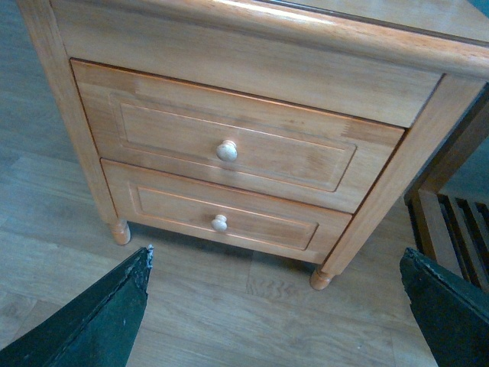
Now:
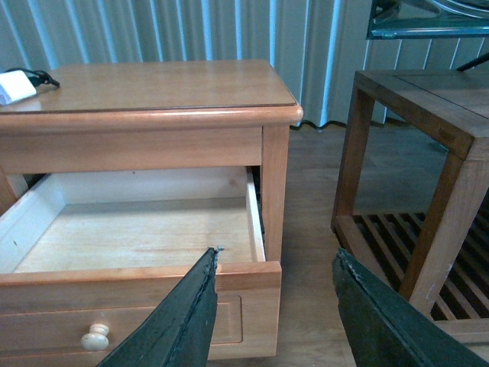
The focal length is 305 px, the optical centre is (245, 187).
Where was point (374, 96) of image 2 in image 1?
out of view
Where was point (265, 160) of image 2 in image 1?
[419, 122]
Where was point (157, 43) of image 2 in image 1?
out of view
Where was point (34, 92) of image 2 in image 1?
out of view
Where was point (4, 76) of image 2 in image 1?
out of view
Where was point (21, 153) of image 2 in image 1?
[92, 31]
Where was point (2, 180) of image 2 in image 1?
[63, 64]
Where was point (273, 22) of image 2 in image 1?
out of view
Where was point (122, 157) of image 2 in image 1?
[224, 70]
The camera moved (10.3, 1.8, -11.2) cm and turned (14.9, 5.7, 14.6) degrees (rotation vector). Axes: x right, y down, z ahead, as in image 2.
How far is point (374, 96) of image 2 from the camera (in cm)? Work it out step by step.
Same point in image 1: out of view, so can't triangulate
Depth ≈ 62.1 cm
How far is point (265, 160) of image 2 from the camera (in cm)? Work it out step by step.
Same point in image 1: (419, 122)
Lens distortion: small
Corrected for the turn = (419, 122) rotated by (-14.9, -5.7, -14.6) degrees = (365, 168)
Shift in x = 365 - 265 = 100 px
Pixels from centre = 365 - 245 = 120 px
Depth = (focal length * move right - pixels from centre * move ahead) / shift = (305 * 10.3 - 120 * (-11.2)) / 100 = (3141.5 - (-1344)) / 100 = 4485.5 / 100 = 44.9 cm
